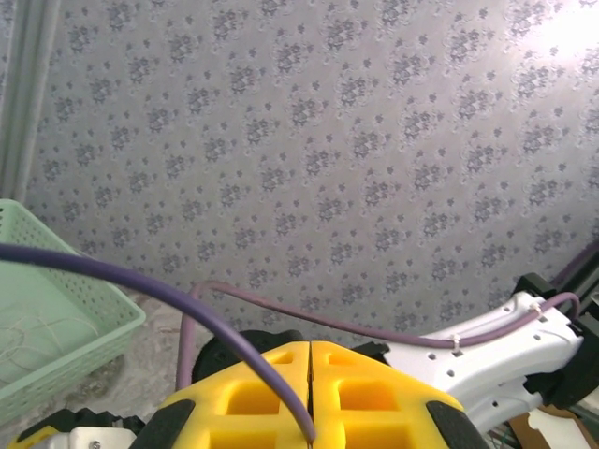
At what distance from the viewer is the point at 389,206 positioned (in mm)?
642

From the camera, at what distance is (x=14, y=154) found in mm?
704

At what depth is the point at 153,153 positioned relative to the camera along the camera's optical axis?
67.9 cm

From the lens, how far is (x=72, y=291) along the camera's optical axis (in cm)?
58.7

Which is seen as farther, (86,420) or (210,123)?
(210,123)

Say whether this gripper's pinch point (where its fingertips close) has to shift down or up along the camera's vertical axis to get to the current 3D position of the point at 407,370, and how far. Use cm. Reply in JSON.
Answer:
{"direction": "down", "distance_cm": 8.1}

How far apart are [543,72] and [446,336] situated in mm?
456

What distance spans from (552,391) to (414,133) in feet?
1.310

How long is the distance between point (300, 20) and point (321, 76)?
8.9cm

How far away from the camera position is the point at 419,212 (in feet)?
2.093

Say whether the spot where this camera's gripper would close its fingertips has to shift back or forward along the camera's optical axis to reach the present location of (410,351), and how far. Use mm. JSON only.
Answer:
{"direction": "forward", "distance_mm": 212}

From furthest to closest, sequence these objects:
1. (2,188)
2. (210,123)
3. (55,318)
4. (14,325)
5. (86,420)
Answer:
(2,188) > (210,123) > (55,318) > (14,325) > (86,420)

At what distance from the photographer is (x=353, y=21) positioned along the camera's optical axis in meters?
0.555

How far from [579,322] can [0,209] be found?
805mm

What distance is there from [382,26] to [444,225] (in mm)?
338

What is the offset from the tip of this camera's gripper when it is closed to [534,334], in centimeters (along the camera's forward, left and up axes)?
(22.5, -20.1, -6.1)

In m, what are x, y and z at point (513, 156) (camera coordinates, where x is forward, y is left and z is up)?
(0.585, -0.336, 0.110)

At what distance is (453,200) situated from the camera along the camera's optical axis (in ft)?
2.042

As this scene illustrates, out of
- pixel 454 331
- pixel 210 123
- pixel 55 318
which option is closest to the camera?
pixel 454 331

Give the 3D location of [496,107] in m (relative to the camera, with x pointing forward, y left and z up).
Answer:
(0.565, -0.298, 0.183)

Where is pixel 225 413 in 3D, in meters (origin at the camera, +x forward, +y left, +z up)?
(0.064, 0.014, -0.033)

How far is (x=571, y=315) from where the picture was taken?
336mm

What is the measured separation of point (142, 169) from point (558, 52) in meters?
0.711

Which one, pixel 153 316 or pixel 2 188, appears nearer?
pixel 153 316

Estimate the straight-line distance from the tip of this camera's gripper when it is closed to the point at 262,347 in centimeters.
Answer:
14.1

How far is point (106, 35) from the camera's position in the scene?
2.036 feet

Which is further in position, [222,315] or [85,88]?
[222,315]
